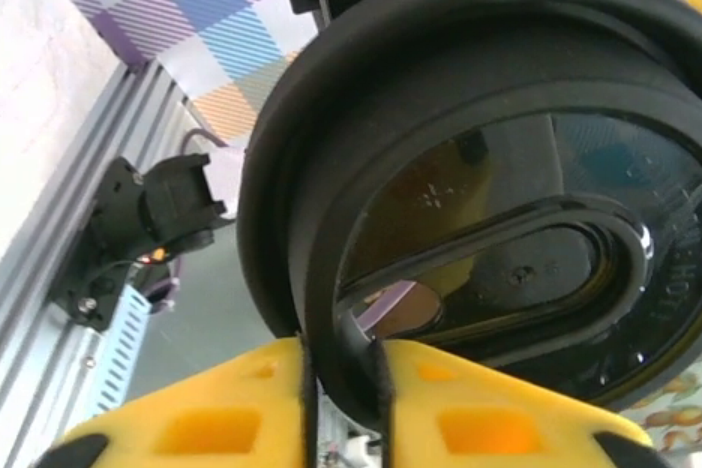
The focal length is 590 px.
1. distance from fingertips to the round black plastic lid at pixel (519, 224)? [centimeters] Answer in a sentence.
The gap from the gripper tips to the round black plastic lid at pixel (519, 224) is around 3.5 centimeters.
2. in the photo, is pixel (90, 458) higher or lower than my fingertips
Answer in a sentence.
Pixel (90, 458) is lower in the photo.
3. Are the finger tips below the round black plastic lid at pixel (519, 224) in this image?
Yes.
